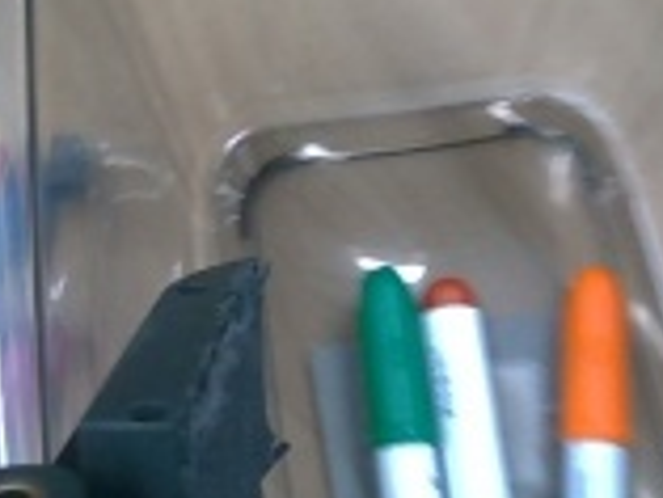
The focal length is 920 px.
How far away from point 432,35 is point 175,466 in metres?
0.203

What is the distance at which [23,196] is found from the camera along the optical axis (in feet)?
0.399

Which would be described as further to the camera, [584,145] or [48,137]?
[584,145]

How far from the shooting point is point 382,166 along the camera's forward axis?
10.52 inches

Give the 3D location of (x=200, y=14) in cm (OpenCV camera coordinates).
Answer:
(-3.2, -5.8, 23.1)

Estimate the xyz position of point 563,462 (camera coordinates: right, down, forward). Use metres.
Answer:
(0.058, 0.053, 0.222)

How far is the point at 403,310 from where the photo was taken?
0.765ft

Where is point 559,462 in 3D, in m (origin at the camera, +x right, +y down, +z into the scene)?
(0.060, 0.056, 0.234)

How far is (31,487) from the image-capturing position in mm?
70

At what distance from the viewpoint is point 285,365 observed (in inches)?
9.65

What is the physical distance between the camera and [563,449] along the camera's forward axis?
0.730ft

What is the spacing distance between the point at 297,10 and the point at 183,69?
1.30 inches

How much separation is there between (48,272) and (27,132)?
0.019 metres

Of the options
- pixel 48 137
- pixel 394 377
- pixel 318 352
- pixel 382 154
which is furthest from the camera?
pixel 382 154

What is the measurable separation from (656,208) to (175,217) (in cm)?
13.7

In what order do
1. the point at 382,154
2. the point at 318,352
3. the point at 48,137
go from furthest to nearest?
the point at 382,154 → the point at 318,352 → the point at 48,137

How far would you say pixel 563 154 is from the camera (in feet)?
0.884

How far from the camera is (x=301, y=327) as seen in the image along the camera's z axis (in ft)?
0.816

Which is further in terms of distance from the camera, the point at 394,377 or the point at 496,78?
the point at 496,78

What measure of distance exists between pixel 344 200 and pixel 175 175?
48mm

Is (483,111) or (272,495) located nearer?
(272,495)

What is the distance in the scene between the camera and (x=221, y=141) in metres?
0.270

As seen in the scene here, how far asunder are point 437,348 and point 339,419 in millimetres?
33
